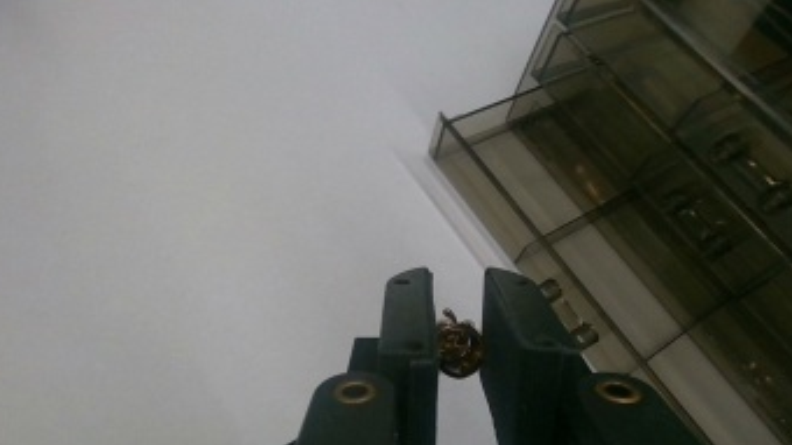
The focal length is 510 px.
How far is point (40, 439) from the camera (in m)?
0.186
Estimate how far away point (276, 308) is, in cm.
22.4
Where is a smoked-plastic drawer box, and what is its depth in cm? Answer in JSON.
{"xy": [711, 217], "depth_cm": 21.3}
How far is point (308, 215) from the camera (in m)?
0.248
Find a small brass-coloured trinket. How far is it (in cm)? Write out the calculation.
Position in the image: (457, 345)
Opposite edges: (461, 322), (461, 378)
Size in the image = 378 - 322 = 56 px
True size ~ 1.0 cm
Distance from the camera = focal length * true size / size in the image = 510 * 1.0 / 56 = 9.1 cm
